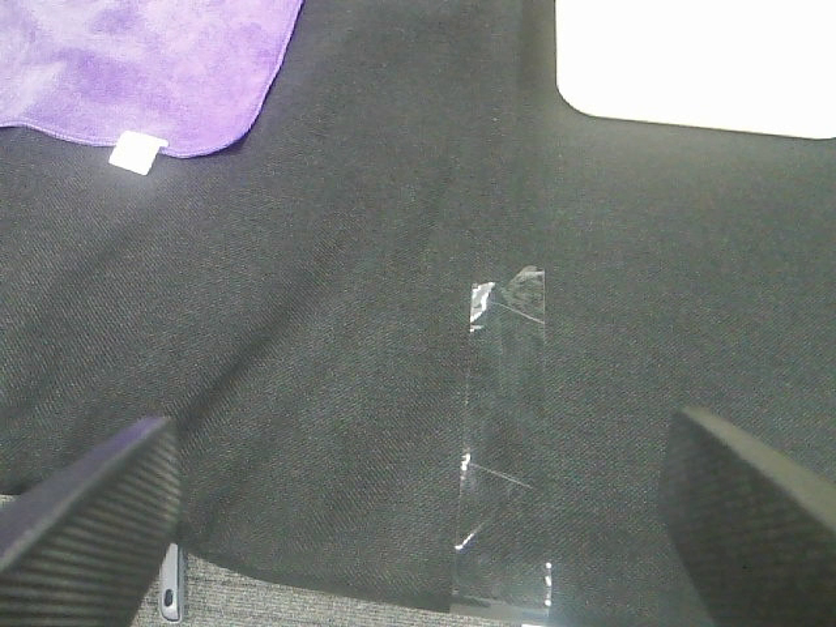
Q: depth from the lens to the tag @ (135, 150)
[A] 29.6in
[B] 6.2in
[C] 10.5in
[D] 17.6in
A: D
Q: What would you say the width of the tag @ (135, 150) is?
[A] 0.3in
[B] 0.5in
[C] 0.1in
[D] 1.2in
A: D
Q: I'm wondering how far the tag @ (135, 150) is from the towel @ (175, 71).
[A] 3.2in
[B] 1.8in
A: A
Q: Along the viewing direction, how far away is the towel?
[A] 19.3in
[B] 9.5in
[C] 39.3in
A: A
